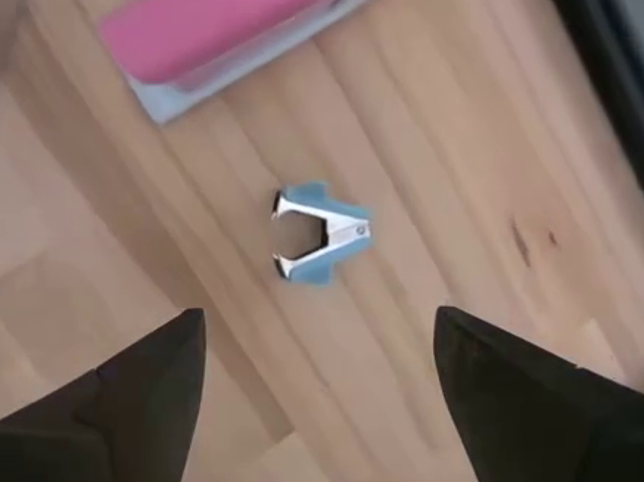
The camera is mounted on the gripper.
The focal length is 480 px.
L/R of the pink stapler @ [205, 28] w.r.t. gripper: left
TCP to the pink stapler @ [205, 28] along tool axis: 8.8 centimeters
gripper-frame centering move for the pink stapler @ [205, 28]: left 3.6 centimeters, up 6.9 centimeters
